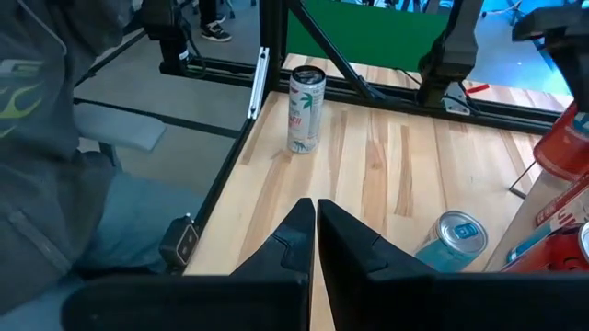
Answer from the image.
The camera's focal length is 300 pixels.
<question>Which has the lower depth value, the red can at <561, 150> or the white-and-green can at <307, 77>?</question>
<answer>The red can</answer>
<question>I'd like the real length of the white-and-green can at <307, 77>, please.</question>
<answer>Approximately 159mm</answer>
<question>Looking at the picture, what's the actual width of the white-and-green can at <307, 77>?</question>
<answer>Approximately 52mm</answer>
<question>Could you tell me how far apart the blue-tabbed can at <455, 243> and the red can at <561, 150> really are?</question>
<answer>Approximately 146mm</answer>
